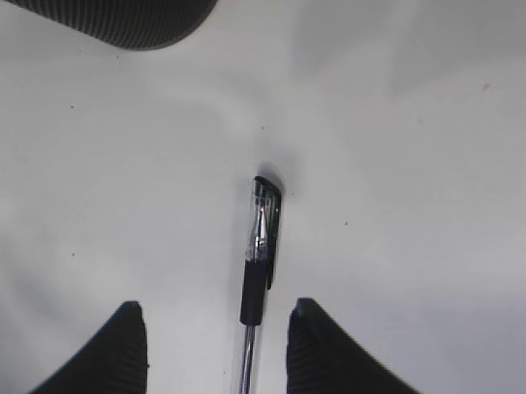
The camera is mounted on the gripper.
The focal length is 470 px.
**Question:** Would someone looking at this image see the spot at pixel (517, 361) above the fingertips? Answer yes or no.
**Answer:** no

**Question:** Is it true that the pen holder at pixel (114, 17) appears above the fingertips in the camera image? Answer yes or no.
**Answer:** yes

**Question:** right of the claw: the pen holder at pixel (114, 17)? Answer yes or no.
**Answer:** no

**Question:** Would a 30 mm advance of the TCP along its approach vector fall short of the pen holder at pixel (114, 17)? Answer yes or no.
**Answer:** yes

